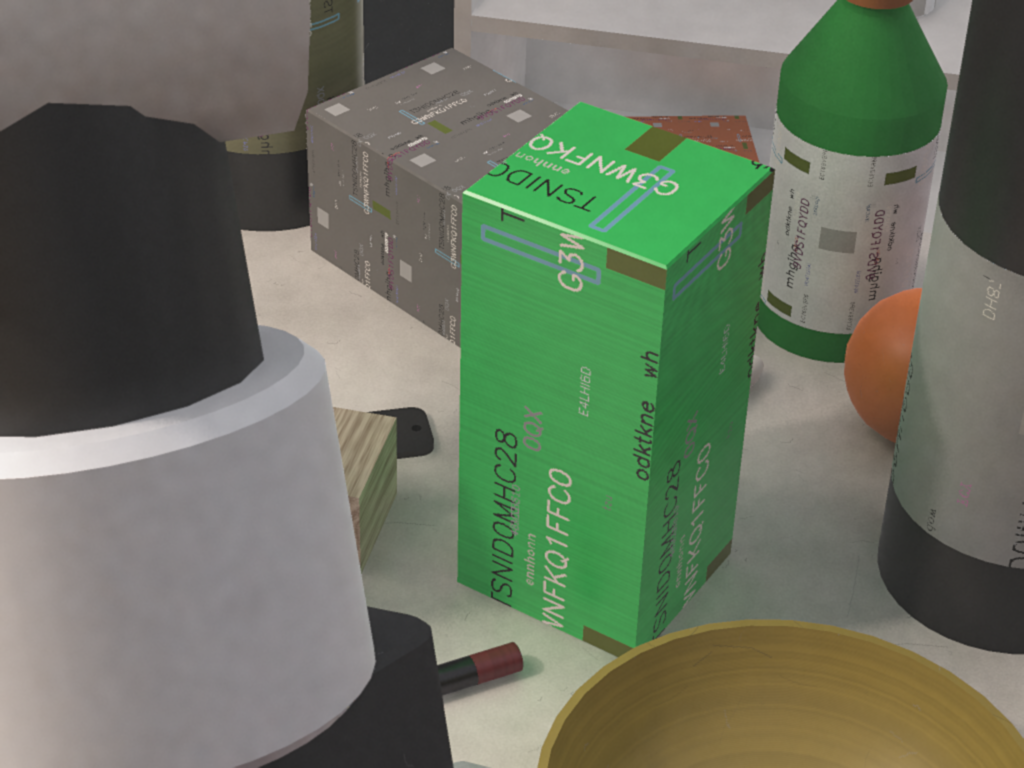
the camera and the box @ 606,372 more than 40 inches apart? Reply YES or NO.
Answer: NO.
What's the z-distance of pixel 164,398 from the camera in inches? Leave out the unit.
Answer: 12.8
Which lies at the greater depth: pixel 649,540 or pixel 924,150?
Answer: pixel 924,150
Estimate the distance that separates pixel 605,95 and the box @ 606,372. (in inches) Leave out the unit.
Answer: 74.4
